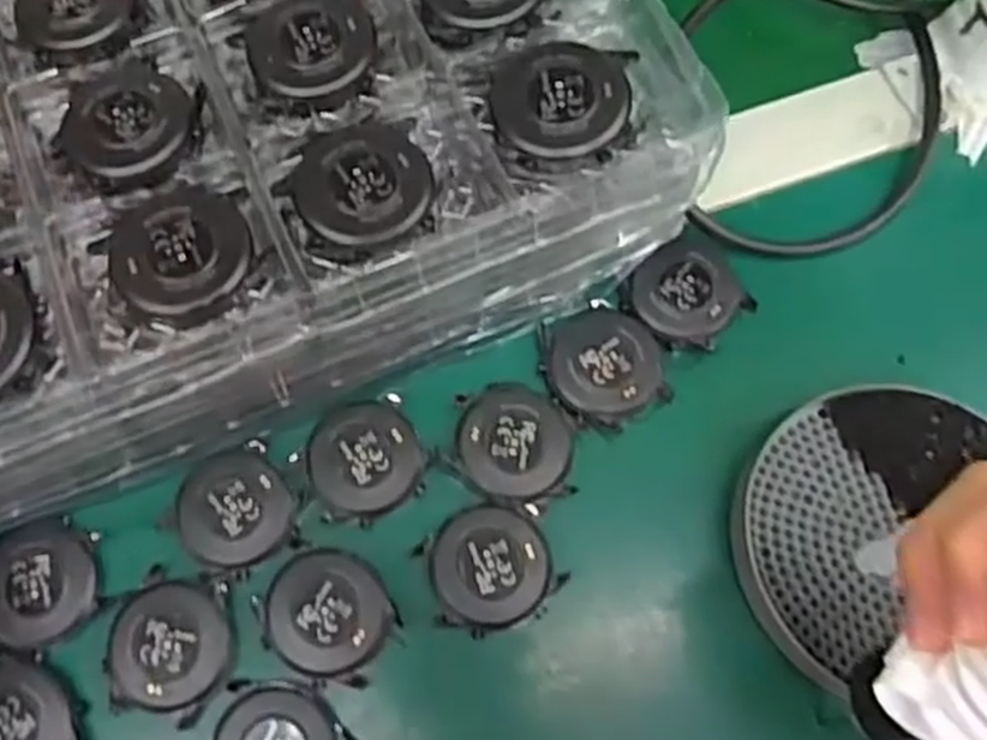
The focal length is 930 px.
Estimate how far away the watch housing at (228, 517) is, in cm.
35.5
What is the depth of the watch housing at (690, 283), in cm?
37.8
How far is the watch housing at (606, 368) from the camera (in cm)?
36.9
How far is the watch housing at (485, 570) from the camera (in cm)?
34.2
